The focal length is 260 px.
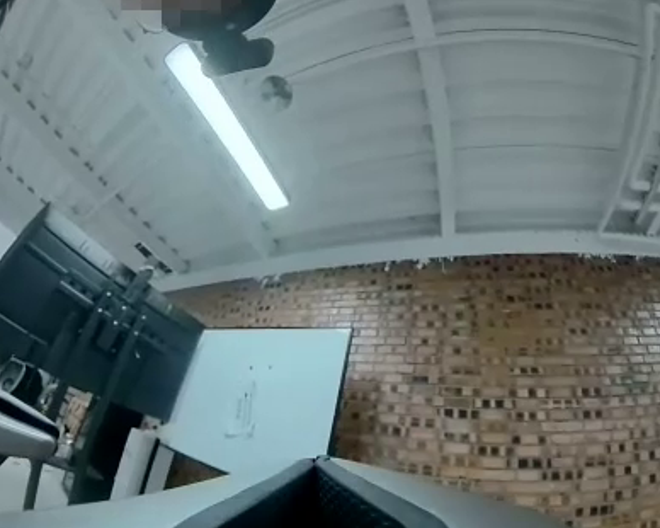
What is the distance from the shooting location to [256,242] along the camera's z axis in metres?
2.849

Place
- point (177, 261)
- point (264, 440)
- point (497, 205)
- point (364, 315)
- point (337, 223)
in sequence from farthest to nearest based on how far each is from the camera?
point (177, 261), point (337, 223), point (497, 205), point (364, 315), point (264, 440)

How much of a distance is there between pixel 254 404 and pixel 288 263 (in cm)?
163.1

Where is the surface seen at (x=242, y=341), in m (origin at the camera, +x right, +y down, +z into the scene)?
(-0.637, 0.543, 1.718)

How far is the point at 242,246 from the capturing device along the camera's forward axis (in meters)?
3.188

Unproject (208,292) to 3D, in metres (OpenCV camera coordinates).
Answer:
(-1.496, 0.302, 2.952)

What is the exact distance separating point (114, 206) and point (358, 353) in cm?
347.0

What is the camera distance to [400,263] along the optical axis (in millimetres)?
2190

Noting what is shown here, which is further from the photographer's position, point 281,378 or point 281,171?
point 281,171

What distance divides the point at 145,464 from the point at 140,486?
0.187 meters

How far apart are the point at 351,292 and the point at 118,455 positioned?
2.667 meters

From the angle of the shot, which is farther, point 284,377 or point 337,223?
point 337,223

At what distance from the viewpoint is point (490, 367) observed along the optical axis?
1344 mm

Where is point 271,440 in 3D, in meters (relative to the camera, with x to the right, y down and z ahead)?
(-0.319, 0.943, 1.143)

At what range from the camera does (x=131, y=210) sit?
2.947 meters

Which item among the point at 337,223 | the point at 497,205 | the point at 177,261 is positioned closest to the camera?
the point at 497,205

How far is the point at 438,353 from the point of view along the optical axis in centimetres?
152.2

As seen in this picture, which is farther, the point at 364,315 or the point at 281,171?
the point at 281,171

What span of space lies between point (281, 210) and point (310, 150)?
0.747 m

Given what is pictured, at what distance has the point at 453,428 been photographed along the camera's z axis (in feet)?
3.842

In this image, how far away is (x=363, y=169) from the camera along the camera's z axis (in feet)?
7.283

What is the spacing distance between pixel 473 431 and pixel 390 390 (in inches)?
21.91

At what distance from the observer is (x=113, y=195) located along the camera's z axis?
98.14 inches
